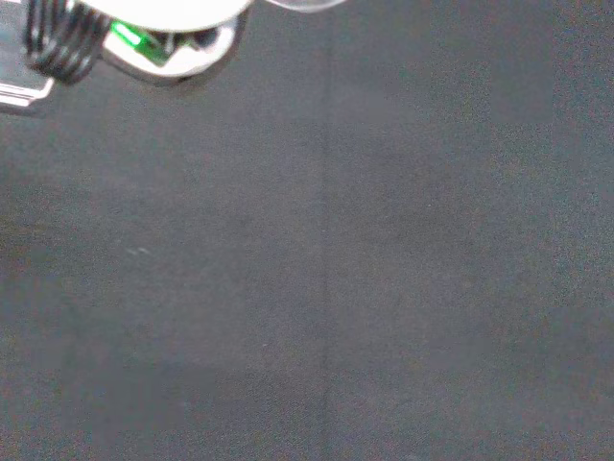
the surface at 322,431 depth (from camera) - 27.3 centimeters
the surface at 59,131 depth (from camera) - 33.9 centimeters
the surface at 598,106 depth (from camera) - 46.2 centimeters
